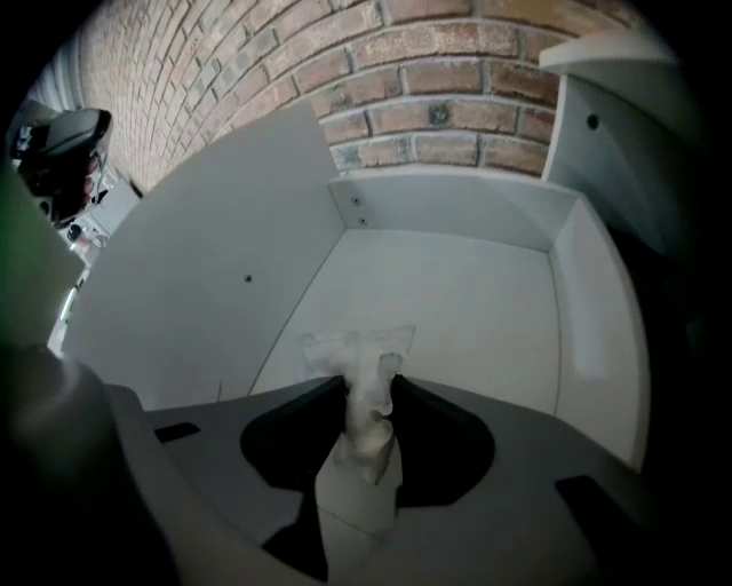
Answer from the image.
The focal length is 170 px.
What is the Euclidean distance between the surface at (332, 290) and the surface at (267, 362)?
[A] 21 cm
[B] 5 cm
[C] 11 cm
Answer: [C]
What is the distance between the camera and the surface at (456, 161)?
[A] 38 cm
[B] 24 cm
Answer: [B]
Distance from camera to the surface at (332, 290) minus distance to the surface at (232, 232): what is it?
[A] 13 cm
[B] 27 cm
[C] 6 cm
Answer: [C]
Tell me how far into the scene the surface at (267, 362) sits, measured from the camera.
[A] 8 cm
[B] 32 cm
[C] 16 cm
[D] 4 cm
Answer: [C]
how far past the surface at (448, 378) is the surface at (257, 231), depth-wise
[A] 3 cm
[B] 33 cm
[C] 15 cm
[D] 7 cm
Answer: [A]
